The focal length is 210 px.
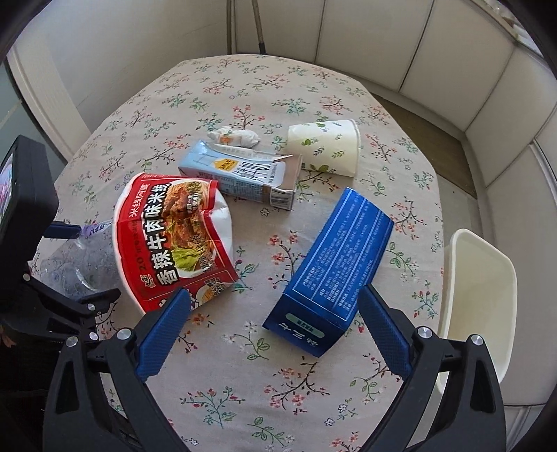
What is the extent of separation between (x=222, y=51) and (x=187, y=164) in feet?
2.88

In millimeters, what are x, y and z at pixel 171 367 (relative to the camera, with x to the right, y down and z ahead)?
(-92, 123, 146)

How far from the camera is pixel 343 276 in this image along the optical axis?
0.491ft

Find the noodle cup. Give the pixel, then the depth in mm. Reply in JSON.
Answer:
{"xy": [174, 236], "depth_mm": 140}

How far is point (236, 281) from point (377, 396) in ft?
0.58

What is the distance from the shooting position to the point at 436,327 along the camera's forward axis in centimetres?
16.4

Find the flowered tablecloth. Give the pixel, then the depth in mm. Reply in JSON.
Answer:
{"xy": [279, 382], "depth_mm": 148}

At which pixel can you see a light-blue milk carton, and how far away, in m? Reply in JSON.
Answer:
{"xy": [240, 174], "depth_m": 0.195}

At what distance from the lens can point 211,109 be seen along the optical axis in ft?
0.93

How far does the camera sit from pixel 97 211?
0.21 m

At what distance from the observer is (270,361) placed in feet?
0.51

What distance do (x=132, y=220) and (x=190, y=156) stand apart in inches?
3.89

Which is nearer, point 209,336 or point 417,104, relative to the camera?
point 209,336

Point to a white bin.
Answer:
(477, 285)

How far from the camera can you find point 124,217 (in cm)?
13.3

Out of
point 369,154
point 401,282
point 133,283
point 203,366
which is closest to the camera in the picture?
point 133,283

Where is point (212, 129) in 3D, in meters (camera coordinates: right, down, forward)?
(-0.085, -0.139, 0.265)

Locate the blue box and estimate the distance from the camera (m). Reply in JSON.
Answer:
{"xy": [338, 264], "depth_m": 0.153}

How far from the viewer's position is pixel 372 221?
0.551 feet

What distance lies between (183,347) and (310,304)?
0.384 ft

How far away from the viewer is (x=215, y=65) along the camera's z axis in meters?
0.34

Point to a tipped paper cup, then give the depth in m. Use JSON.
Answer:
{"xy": [324, 146], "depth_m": 0.214}

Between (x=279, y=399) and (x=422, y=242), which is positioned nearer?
(x=279, y=399)
